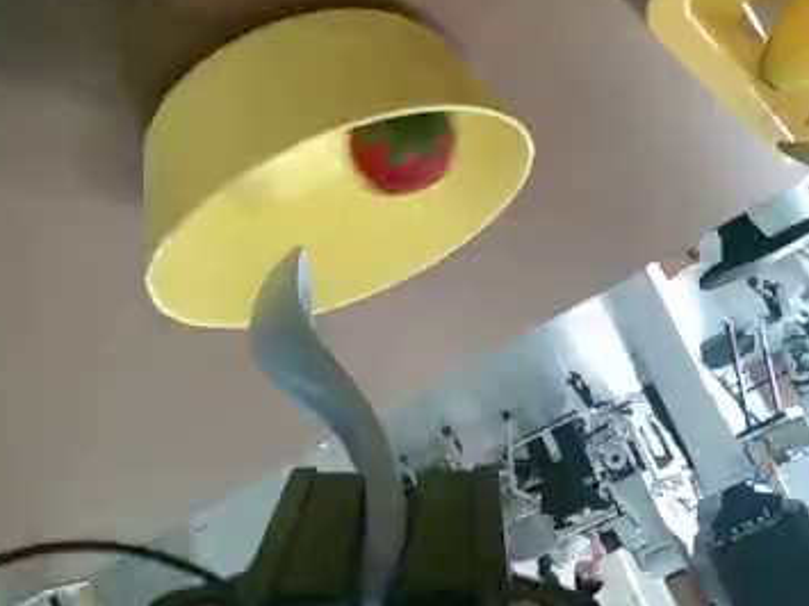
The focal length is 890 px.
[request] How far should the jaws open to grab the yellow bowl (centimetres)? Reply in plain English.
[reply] The physical width of the yellow bowl comes out to 9.6 centimetres.
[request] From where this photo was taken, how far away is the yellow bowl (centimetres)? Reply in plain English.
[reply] The yellow bowl is at a depth of 21.3 centimetres.
